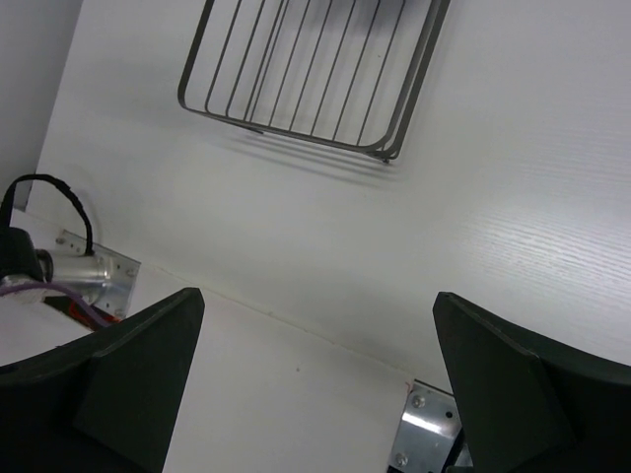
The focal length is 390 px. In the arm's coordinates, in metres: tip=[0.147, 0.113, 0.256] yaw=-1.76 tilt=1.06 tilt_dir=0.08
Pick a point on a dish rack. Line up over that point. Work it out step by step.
Dish rack: at (327, 73)
Spot straight below the gripper: (433, 297)
Gap right in the picture ≈ -0.108 m
Gap up in the picture ≈ 0.264 m
Picture right, in the arm's axes = (cos(yaw), sin(yaw)) = (cos(-1.76), sin(-1.76)) = (-0.188, -0.982)
Picture up, in the arm's axes = (-sin(yaw), cos(yaw)) = (0.982, -0.188)
Move = gap right · picture right + gap up · picture up = -0.108 · (-0.188, -0.982) + 0.264 · (0.982, -0.188) = (0.280, 0.056) m
Goal = tip + move = (0.147, 0.113) + (0.280, 0.056) = (0.427, 0.169) m
Distance to move = √(0.280² + 0.056²) = 0.286 m
Lined up before moving (within 0.02 m)? 0.286 ≥ 0.02, so no
